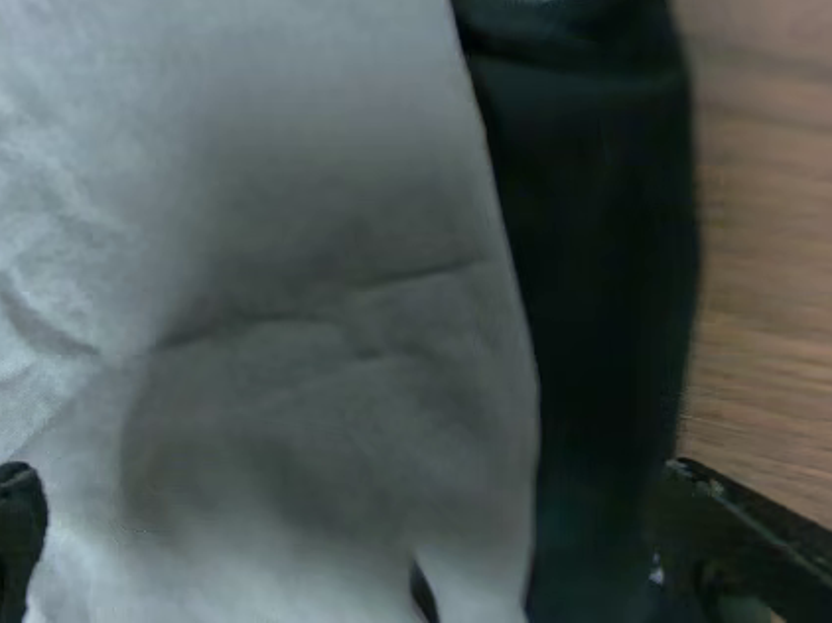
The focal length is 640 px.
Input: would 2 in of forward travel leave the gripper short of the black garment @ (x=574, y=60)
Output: yes
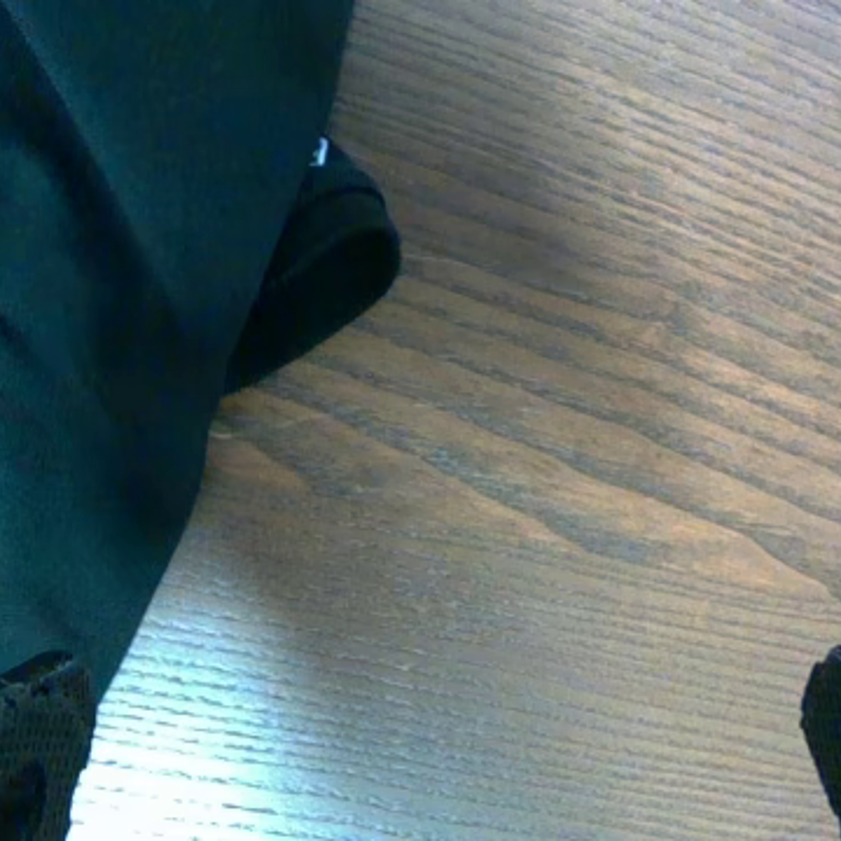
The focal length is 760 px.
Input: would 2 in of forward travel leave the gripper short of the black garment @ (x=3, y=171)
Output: yes
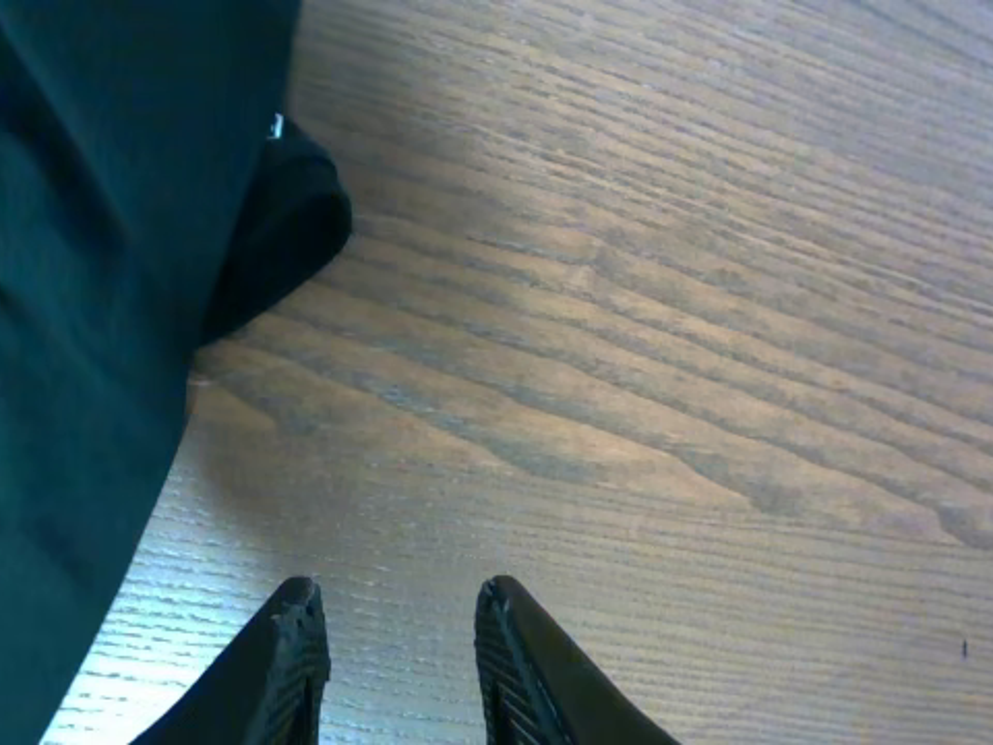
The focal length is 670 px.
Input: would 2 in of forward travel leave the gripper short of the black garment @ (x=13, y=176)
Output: yes
